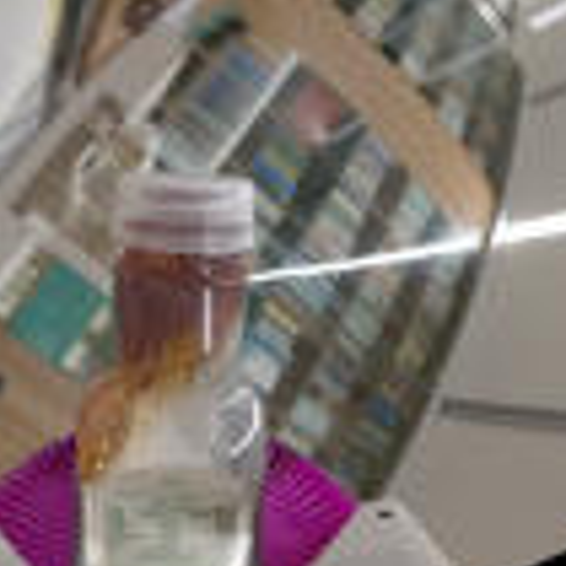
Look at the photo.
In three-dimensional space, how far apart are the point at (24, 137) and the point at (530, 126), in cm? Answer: 439.9 centimetres
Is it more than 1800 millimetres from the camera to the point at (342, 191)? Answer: Yes
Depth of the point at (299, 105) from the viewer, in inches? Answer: 106.8 inches
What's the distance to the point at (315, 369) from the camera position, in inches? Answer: 103.2 inches
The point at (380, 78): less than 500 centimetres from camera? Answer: Yes
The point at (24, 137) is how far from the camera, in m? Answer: 0.542 metres
